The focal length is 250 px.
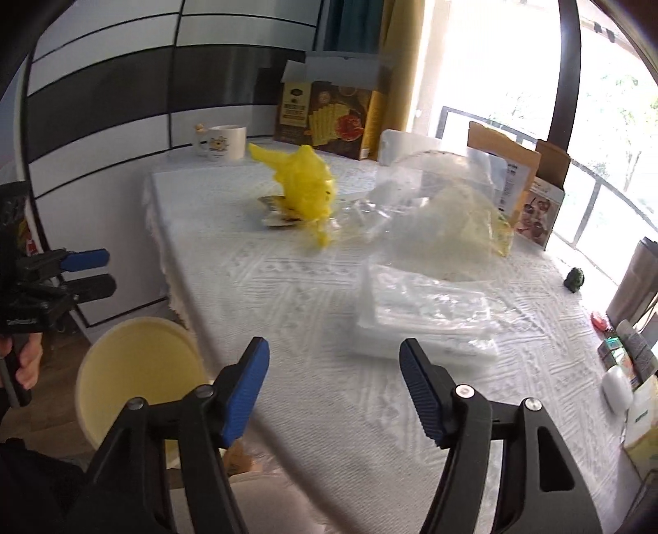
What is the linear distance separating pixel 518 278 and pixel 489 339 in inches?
7.01

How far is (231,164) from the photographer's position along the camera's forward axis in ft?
1.610

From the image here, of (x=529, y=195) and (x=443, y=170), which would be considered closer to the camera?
(x=443, y=170)

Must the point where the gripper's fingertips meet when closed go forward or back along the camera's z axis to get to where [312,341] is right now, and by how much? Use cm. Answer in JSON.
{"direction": "forward", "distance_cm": 4.3}

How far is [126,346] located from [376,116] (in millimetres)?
793

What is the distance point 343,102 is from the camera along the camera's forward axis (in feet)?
1.926

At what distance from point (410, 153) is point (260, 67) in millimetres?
814

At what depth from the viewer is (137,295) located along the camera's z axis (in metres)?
0.808

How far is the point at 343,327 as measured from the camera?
18.7 cm

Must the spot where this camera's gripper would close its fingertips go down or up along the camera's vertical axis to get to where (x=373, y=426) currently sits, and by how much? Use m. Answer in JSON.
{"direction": "down", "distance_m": 0.051}

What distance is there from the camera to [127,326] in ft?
0.934

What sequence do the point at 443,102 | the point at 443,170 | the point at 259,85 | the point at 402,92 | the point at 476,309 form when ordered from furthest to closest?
the point at 443,102, the point at 259,85, the point at 402,92, the point at 443,170, the point at 476,309

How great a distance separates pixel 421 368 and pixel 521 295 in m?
0.258

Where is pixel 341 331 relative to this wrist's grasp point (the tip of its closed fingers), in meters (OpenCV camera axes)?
(0.006, 0.006, 0.055)

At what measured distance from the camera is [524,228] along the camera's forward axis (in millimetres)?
381

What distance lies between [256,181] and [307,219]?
19.5 centimetres

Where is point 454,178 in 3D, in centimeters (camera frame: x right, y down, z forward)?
(12.9, -10.2, 23.2)

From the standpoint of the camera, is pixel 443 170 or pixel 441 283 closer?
pixel 441 283

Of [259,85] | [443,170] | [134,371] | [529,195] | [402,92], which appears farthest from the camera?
[259,85]

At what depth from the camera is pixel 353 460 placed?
108mm

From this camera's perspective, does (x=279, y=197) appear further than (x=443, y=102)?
No

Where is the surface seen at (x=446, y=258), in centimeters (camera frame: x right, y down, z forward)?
(12.9, -1.9, 26.8)

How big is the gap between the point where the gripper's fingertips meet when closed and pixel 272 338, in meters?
0.060

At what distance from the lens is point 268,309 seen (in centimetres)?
19.1

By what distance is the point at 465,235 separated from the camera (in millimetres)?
248

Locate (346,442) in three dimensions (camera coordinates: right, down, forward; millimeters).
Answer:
(7, 92, 117)

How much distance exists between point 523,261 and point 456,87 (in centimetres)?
234.7
